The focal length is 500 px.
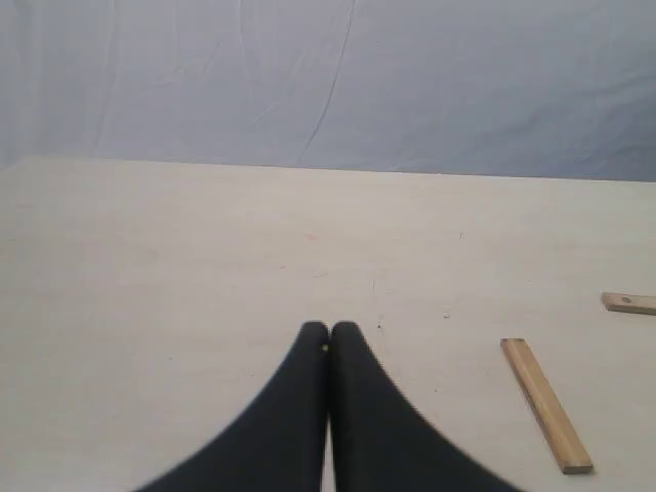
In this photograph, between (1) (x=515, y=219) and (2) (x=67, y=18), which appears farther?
(2) (x=67, y=18)

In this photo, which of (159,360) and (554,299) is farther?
(554,299)

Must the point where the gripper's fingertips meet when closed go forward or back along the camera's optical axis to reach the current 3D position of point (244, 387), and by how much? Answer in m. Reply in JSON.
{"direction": "forward", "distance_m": 0.241}

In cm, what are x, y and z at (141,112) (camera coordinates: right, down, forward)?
(-30.1, -18.2, 83.0)

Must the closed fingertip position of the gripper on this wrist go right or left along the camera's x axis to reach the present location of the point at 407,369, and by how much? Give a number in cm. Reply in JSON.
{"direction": "right", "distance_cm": 5.9}

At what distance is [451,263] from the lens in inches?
20.40

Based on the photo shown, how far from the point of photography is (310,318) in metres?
0.43

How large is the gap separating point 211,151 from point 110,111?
0.17 m

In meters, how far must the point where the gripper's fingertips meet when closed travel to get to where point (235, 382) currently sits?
0.27

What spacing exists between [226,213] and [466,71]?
465mm

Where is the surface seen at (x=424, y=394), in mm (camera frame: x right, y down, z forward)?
(70, 121, 360)

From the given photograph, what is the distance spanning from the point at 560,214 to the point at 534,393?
1.092 ft

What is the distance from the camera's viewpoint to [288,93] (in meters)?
0.82

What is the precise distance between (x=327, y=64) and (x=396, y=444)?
2.599 ft

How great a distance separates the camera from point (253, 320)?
42.6cm

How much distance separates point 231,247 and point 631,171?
719mm

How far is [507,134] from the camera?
2.793ft

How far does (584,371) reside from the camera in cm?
38.6

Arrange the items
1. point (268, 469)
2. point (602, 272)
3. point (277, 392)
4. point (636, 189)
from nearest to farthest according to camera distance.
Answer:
1. point (268, 469)
2. point (277, 392)
3. point (602, 272)
4. point (636, 189)

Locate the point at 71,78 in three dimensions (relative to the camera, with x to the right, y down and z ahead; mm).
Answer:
(-404, -230, 807)

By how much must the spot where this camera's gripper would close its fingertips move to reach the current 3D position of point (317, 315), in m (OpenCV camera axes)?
(-0.009, 0.047, 0.315)

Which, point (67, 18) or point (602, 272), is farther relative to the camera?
point (67, 18)

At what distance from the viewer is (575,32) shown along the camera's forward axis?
2.575 ft

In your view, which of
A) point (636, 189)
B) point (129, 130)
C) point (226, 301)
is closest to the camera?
point (226, 301)

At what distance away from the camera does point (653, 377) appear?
0.38 meters

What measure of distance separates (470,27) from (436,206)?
328 millimetres

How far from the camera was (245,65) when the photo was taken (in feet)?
2.65
